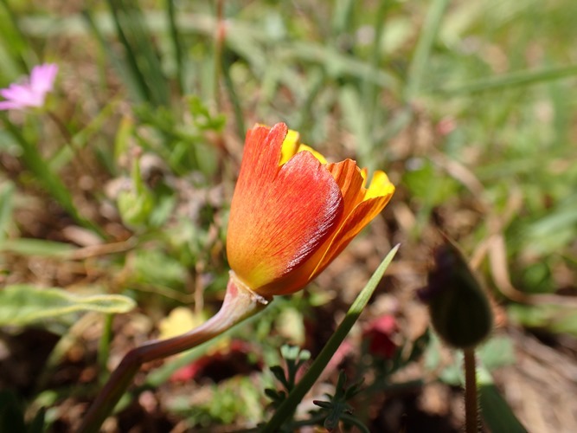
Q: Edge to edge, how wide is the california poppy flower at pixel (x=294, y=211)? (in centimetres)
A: 2.2 centimeters.
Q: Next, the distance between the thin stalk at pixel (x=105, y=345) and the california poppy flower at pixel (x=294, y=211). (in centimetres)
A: 7.0 centimeters.
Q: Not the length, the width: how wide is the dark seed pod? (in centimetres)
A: 1.0 centimeters.
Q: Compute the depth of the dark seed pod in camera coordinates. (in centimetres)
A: 14.3 centimeters.
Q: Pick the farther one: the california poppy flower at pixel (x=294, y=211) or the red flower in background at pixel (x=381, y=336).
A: The red flower in background.
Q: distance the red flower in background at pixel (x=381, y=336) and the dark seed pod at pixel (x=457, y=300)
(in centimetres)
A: 5.3 centimeters.
